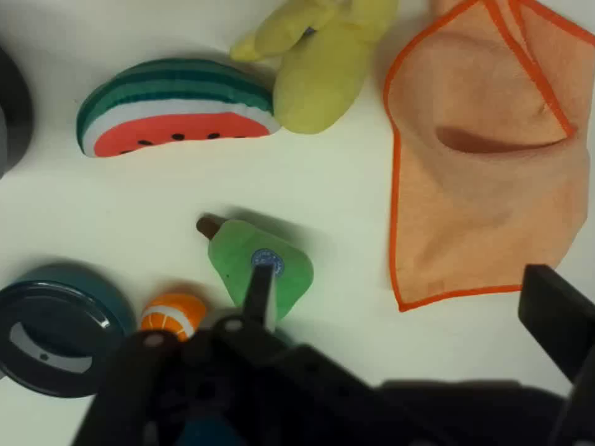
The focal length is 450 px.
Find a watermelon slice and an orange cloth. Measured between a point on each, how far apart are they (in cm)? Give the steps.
Watermelon slice: at (176, 100), depth ≈ 27.0 cm
Orange cloth: at (490, 85), depth ≈ 29.1 cm
Offset across the image ≈ 19.6 cm
Depth offset = 29.1 - 27.0 = 2.1 cm
Total distance = √(offset across the image² + depth offset²) = √(19.6² + 2.1²) = 19.7 cm
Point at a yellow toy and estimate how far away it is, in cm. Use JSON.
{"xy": [325, 33], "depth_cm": 25.5}
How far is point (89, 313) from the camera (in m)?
0.343
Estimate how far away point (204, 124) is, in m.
0.281
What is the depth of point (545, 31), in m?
0.296
